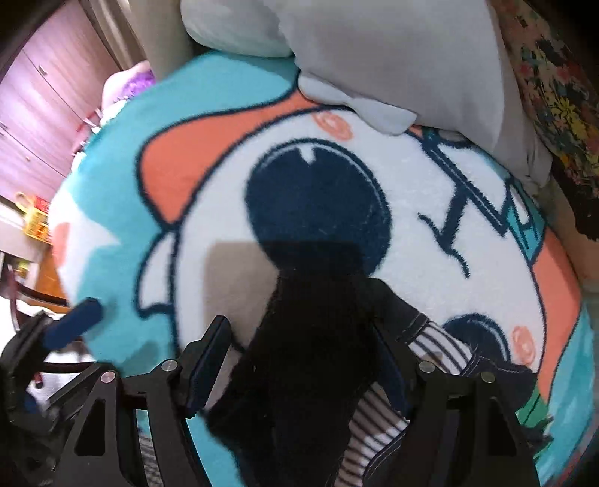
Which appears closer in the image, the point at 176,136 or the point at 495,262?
the point at 495,262

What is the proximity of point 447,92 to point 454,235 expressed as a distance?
0.104 metres

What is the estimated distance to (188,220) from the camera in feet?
0.449

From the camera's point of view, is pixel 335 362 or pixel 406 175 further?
pixel 406 175

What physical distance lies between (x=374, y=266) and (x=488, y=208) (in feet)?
0.375

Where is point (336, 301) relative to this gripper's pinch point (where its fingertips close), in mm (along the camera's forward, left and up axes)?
(-14, -19, 15)

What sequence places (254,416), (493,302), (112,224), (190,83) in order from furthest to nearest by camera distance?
(190,83), (112,224), (493,302), (254,416)

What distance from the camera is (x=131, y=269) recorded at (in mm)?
131

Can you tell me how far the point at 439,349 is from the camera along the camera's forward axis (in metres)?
0.104

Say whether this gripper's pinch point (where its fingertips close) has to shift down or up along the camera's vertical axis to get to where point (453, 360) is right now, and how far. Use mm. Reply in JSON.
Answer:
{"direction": "down", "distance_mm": 21}

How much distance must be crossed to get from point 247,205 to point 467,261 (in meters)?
0.151

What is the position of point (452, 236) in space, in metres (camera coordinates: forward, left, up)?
(0.131, -0.105, 0.015)

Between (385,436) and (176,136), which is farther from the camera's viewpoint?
(176,136)

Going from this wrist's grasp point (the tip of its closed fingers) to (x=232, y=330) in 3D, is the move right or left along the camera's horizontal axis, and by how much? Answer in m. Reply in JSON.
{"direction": "left", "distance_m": 0.037}

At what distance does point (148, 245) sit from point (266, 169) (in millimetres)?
95

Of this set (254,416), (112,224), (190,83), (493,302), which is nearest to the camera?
(254,416)

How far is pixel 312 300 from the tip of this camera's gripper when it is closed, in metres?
0.021

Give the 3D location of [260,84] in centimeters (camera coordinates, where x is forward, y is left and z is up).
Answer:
(17.1, 3.4, 16.3)

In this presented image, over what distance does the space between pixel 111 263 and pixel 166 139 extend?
11.1cm

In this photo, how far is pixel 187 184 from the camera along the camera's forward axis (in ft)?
0.471

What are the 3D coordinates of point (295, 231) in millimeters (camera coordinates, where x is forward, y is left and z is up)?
(134, 1, 16)

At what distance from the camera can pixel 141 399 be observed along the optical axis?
54 millimetres

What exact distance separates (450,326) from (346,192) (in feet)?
0.356

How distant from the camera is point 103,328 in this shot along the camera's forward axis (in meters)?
0.121

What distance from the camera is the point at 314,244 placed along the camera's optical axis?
5.22 inches

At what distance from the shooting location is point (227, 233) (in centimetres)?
13.4

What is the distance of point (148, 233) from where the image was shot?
0.136 m
